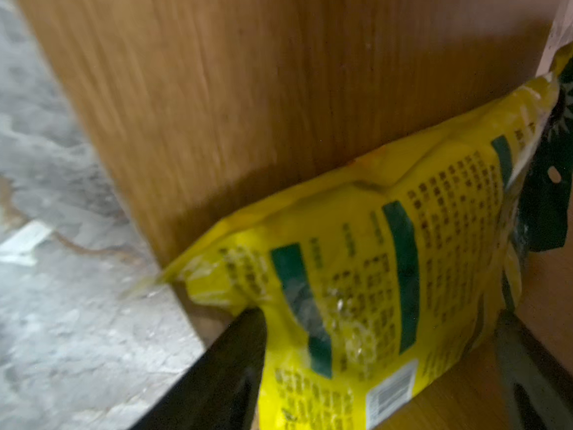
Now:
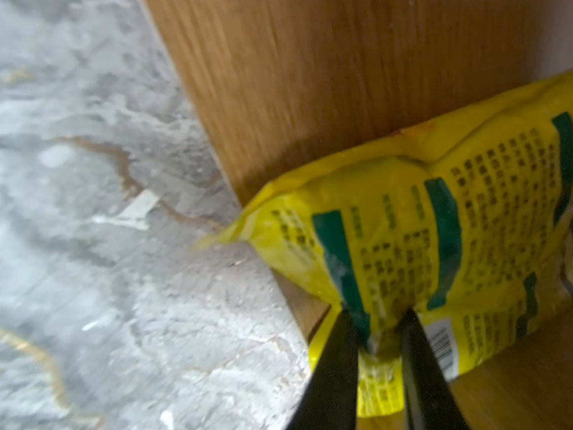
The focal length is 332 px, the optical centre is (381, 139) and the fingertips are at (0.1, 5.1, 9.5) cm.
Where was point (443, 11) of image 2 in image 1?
[402, 49]
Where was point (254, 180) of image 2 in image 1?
[172, 225]
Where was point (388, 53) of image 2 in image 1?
[338, 94]
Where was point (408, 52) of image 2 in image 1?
[360, 94]
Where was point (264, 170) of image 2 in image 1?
[184, 215]
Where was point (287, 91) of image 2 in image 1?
[218, 132]
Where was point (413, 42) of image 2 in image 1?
[367, 84]
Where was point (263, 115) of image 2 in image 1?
[186, 157]
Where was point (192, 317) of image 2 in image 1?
[89, 354]
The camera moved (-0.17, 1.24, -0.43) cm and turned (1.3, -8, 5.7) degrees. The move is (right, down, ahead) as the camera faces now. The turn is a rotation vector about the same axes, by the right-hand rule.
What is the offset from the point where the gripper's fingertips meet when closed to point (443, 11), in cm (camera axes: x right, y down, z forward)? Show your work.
Same point in image 1: (402, 49)
Lens distortion: small
Without the rotation = (402, 49) rotated by (-1.3, 8, -5.7) degrees = (440, 52)
Disparity in y = 52 - 11 = 41 px
Pixels from centre = 52 - 139 = -87 px
Depth = (focal length * move down - pixels from centre * move ahead) / disparity = (332 * 1.24 - (-87) * (-0.43)) / 41 = (411.68 - 37.41) / 41 = 374.27 / 41 = 9.1 cm
Right of the camera ≈ 1.7 cm
Down from the camera ≈ -3.3 cm
Offset = (right, down, depth) - fingertips = (1.7, -3.3, 9.1) - (0.1, 5.1, 9.5) = (1.6, -8.4, -0.4) cm
Between the fingers? no
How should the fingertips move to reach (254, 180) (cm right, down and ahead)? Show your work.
Same point in image 1: (172, 225)
Lens distortion: small
Without the rotation = (172, 225) rotated by (-1.3, 8, -5.7) degrees = (240, 244)
Disparity in y = 244 - 180 = 64 px
Pixels from centre = 244 - 139 = 105 px
Depth = (focal length * move down - pixels from centre * move ahead) / disparity = (332 * 1.24 - 105 * (-0.43)) / 64 = (411.68 - (-45.15)) / 64 = 456.83 / 64 = 7.1 cm
Right of the camera = (x - centre x) * depth / focal length = (254 - 381) * 7.1 / 332 = -2.7 cm
Down from the camera = (y - centre y) * depth / focal length = (180 - 139) * 7.1 / 332 = 0.9 cm
Offset = (right, down, depth) - fingertips = (-2.7, 0.9, 7.1) - (0.1, 5.1, 9.5) = (-2.8, -4.2, -2.4) cm
Between the fingers? no
